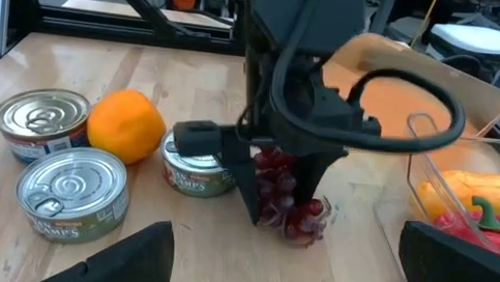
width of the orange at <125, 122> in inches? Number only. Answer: 2.8
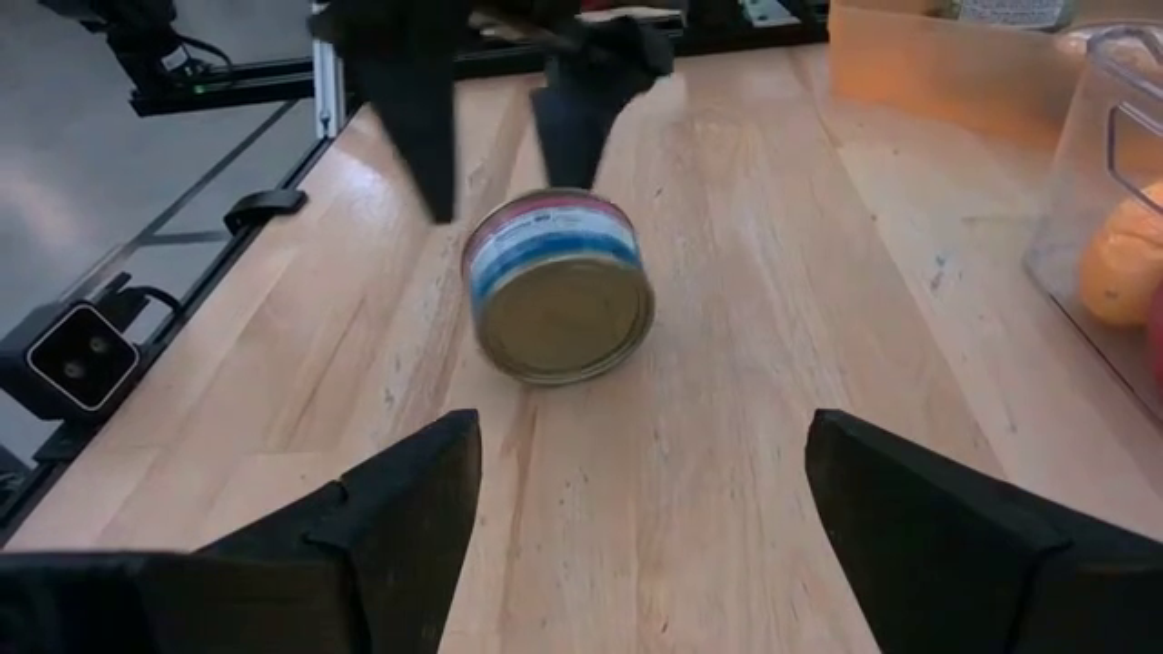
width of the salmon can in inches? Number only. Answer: 2.9
